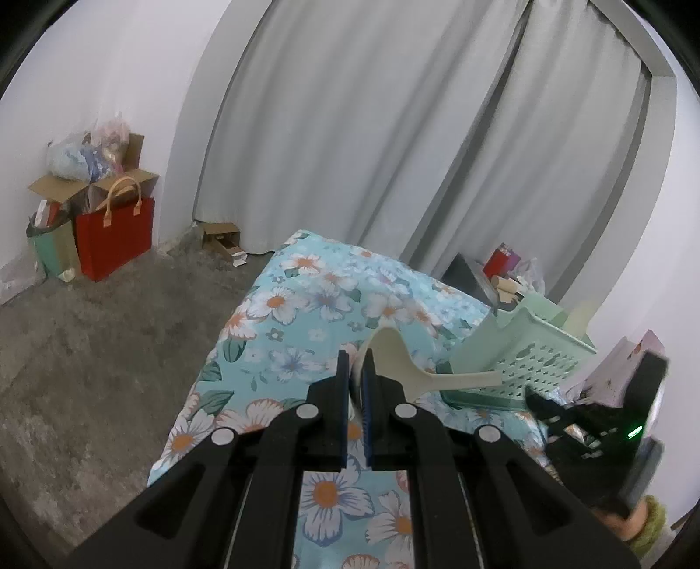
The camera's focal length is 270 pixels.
**Question:** Locate the floral-clothed table and estimate the distance from the camera (centimetres).
**Answer:** [285, 306], 28.2 cm

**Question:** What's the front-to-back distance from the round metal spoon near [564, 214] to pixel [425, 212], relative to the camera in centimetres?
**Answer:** can't see any round metal spoon

**Question:** Work out how far the pale green perforated basket is from the camera's viewpoint. Report lengths in centimetres.
**Answer:** roughly 22.4 cm

**Question:** The cream plastic ladle closer than 9.7 cm to the lens? Return a boolean.
**Answer:** false

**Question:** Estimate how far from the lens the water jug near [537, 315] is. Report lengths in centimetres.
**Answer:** not visible

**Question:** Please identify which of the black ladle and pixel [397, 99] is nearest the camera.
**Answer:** not in view

